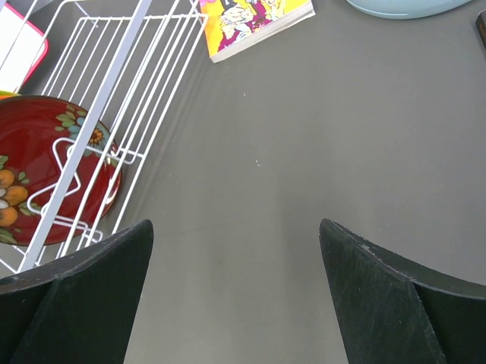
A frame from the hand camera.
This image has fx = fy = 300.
How far in the gripper's pointing direction does the dish rack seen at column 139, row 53 lie beyond the fingertips? Answer in a sentence. -> Along the tool axis, the dish rack sits beyond the tool tip by 34.0 cm.
How far in the gripper's pointing direction does the red plate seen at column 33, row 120 lie beyond the fingertips? Answer in a sentence. -> Along the tool axis, the red plate sits beyond the tool tip by 16.4 cm.
Does reaching the dish rack mean moving the hand left or right? Answer in a sentence. -> The lateral correction needed for the dish rack is to the left.
